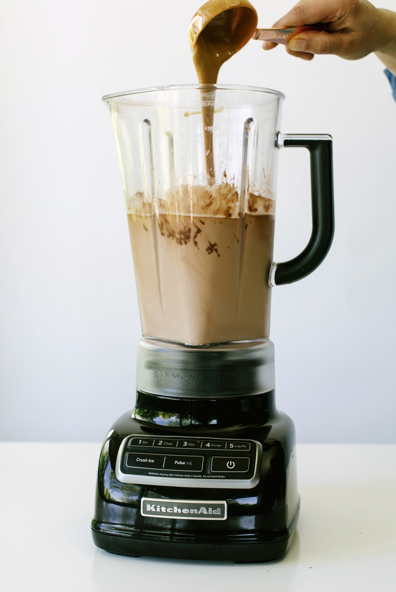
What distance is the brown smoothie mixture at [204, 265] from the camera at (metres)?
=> 0.678 m
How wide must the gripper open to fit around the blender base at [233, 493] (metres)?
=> 0.154 m
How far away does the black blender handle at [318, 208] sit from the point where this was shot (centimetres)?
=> 69.0 cm
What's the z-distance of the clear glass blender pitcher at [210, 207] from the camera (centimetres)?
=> 67.4 cm
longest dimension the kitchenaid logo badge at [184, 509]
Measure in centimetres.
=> 6.5 cm
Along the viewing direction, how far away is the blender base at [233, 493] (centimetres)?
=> 62.0 cm
